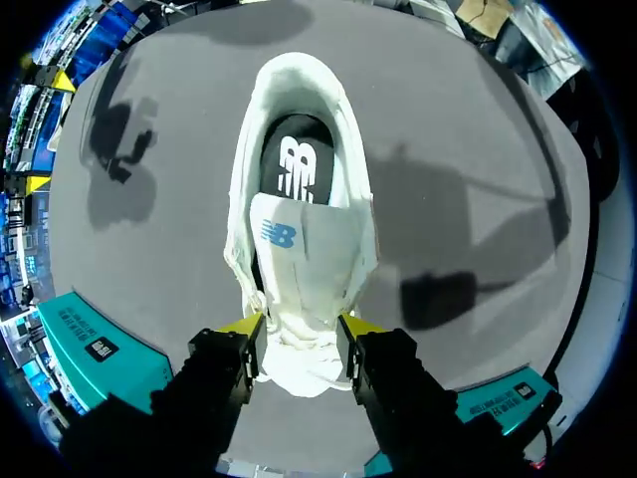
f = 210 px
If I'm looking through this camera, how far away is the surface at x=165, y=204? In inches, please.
8.3
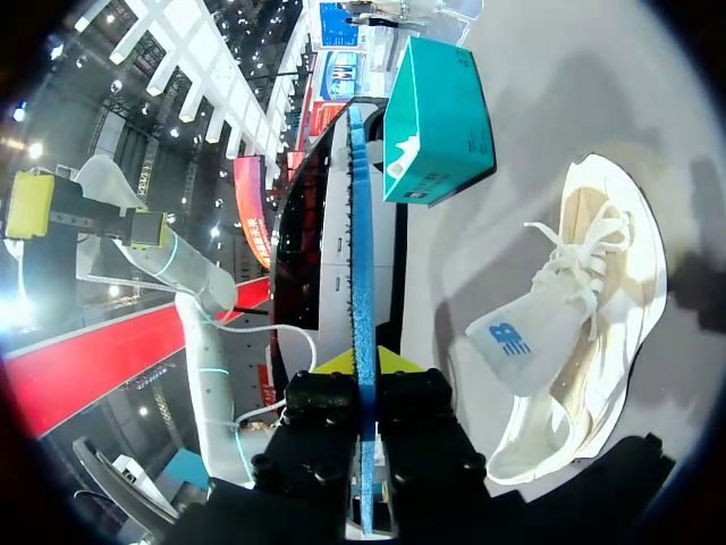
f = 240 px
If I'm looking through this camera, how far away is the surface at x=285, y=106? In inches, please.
228.7
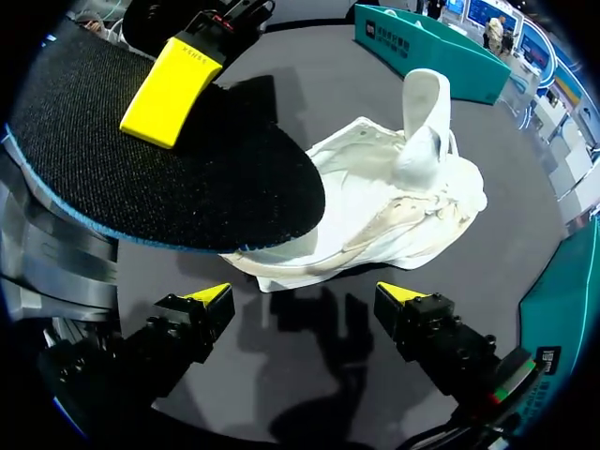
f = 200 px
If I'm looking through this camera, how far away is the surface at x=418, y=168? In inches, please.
3.2
